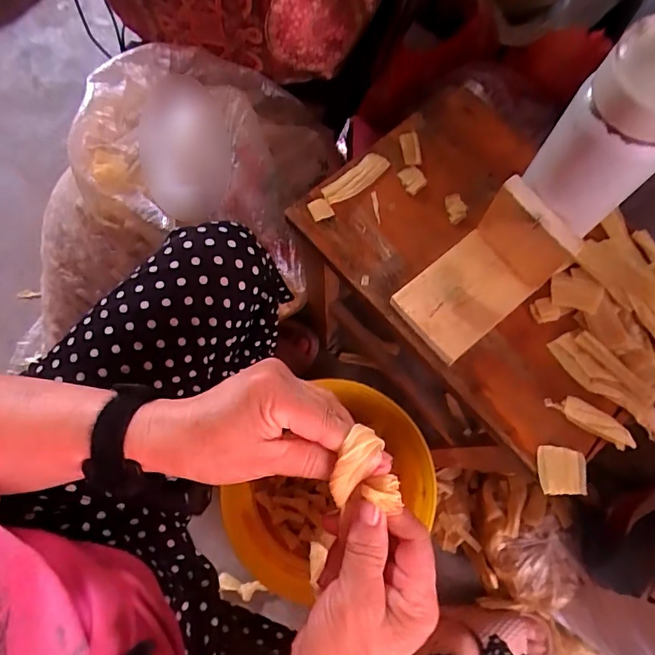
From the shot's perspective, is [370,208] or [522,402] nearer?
[522,402]

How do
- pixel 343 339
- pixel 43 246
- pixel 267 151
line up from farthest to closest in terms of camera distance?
1. pixel 343 339
2. pixel 43 246
3. pixel 267 151

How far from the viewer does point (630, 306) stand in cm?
40.9

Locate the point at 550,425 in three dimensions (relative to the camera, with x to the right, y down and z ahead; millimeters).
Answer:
(186, 82, 392)

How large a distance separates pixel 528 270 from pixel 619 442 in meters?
0.157

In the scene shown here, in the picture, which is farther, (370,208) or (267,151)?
(267,151)

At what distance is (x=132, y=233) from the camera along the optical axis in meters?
0.579

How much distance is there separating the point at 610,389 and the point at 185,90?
598 mm

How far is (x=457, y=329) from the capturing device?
1.339 feet

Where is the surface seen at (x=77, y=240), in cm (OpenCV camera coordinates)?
(-33.7, -11.8, 63.4)

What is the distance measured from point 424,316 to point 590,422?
16.0cm

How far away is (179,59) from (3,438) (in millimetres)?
530

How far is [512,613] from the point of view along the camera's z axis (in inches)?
27.44

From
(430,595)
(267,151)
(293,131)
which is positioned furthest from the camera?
(293,131)

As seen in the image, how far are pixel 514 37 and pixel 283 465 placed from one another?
0.999m

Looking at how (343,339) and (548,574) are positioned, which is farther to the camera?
(343,339)

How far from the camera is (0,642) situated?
8.85 inches

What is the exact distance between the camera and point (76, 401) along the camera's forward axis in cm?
29.3

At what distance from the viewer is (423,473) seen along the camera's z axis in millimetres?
592

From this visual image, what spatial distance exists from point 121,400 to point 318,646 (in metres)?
0.177

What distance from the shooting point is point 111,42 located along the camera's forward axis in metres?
1.016

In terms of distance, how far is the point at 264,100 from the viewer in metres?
0.655

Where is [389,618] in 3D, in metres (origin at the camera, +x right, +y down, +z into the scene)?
(0.033, 0.154, 0.249)
